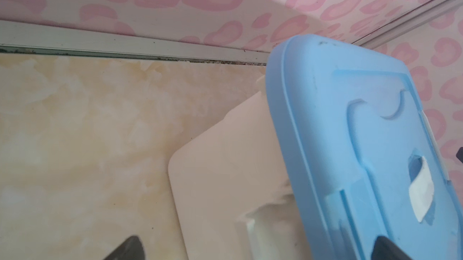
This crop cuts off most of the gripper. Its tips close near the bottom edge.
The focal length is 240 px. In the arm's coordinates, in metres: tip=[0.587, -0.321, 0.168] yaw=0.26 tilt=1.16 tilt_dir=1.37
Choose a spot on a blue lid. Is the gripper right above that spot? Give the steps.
Blue lid: pixel (350, 122)
Where the gripper would land: (114, 253)
Gap right in the image: about 0.042 m
Gap up in the image: about 0.057 m
Image right, in the arm's axes = (cos(yaw), sin(yaw)) = (cos(0.26), sin(0.26)) = (0.966, 0.257)
Image up, in the arm's axes = (-sin(yaw), cos(yaw)) = (-0.257, 0.966)
Move = gap right * image right + gap up * image up = 0.042 * (0.966, 0.257) + 0.057 * (-0.257, 0.966) = (0.026, 0.066) m
New position = tip + move = (0.587, -0.321) + (0.026, 0.066) = (0.613, -0.255) m
Length of the move = sqrt(0.026^2 + 0.066^2) = 0.071 m
Lined up (within 0.02 m)? 0.071 >= 0.02, so no
